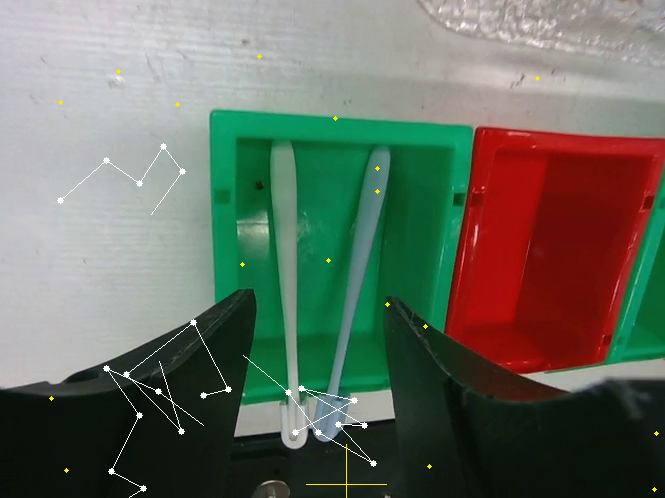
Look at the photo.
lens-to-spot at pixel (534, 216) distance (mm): 307
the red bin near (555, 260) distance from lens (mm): 290
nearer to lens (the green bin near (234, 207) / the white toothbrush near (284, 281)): green bin
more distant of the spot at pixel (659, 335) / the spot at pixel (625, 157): spot at pixel (659, 335)
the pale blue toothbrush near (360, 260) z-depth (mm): 257
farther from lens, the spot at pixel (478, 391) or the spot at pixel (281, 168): spot at pixel (281, 168)
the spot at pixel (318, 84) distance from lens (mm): 245
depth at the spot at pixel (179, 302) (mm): 266
